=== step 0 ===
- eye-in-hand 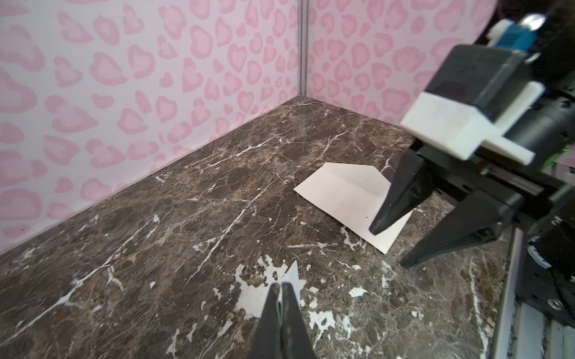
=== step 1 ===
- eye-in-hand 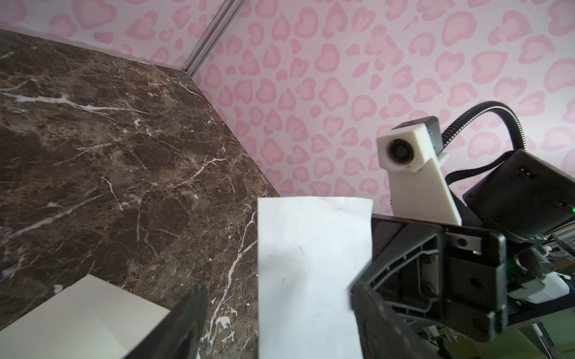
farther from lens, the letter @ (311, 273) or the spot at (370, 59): The spot at (370, 59)
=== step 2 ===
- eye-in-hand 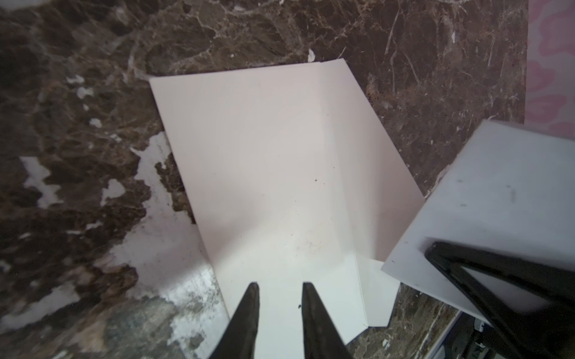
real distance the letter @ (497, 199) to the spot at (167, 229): 160mm
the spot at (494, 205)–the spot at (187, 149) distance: 152mm
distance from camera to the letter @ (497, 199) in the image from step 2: 92mm
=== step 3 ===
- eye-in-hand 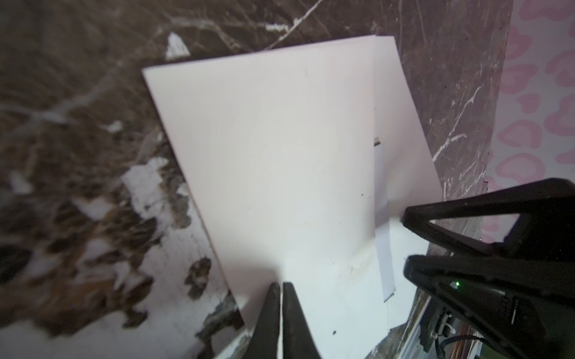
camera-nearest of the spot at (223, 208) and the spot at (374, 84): The spot at (223, 208)
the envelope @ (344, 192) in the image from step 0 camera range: 457mm
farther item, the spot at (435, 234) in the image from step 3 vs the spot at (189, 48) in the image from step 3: The spot at (435, 234) in the image from step 3
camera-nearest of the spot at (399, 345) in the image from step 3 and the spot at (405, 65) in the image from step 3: The spot at (405, 65) in the image from step 3
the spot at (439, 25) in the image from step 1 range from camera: 504mm
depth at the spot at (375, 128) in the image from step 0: 640mm
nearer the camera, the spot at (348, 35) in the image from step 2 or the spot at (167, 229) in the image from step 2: The spot at (167, 229) in the image from step 2
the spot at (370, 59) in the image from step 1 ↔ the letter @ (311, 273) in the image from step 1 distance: 623mm
